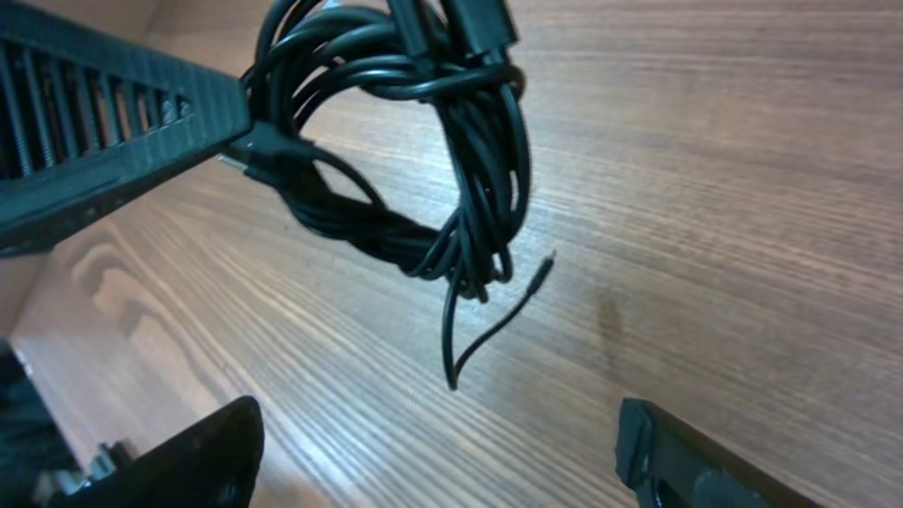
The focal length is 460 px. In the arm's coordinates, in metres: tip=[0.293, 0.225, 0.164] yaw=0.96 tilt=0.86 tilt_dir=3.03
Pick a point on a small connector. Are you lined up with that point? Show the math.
Small connector: at (481, 23)
Where the gripper would land if lowered straight down: (608, 405)
Error right in the image: about 0.014 m, after correcting for the viewing angle (in raw pixels, the point is left of the landing spot)
Error up in the image: about 0.088 m
Image right, in the arm's axes = (cos(yaw), sin(yaw)) = (cos(0.96), sin(0.96)) = (0.574, 0.819)
Image up, in the arm's axes = (-sin(yaw), cos(yaw)) = (-0.819, 0.574)
Move = error right * image right + error up * image up = 0.014 * (0.574, 0.819) + 0.088 * (-0.819, 0.574) = (-0.064, 0.062) m
Target = tip + move = (0.293, 0.225) + (-0.064, 0.062) = (0.229, 0.287) m
Length of the move = sqrt((-0.064)^2 + 0.062^2) = 0.089 m
Lined up (within 0.02 m)? 0.089 >= 0.02, so no
